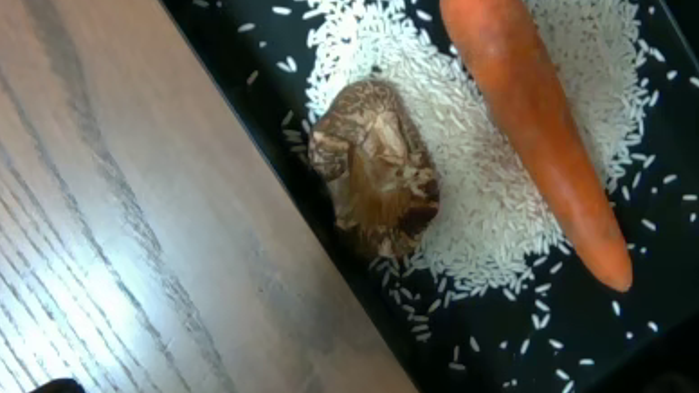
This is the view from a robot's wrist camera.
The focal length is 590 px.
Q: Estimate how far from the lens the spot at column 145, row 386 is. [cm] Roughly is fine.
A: 23 cm
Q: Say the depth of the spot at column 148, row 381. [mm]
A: 231 mm
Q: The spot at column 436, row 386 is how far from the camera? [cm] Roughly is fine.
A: 24 cm
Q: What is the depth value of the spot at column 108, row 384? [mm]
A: 229 mm
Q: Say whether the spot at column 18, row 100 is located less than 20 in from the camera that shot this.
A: Yep
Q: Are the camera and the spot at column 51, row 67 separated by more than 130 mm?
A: Yep
